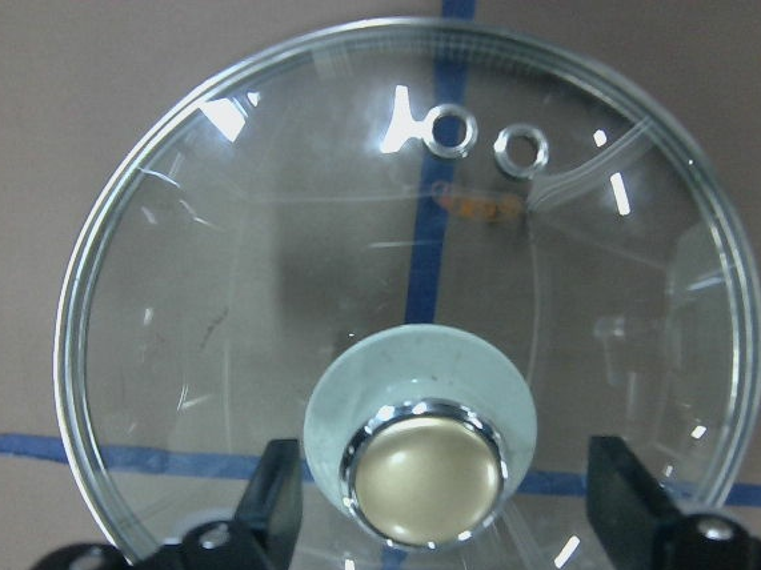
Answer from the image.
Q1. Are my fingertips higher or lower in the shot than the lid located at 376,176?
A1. lower

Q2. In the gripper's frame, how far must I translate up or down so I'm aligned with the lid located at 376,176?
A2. up 0.074 meters

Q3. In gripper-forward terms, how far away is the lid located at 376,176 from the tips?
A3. 0.054 meters

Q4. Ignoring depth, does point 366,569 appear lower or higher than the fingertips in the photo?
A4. lower

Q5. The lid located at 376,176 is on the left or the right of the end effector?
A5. left

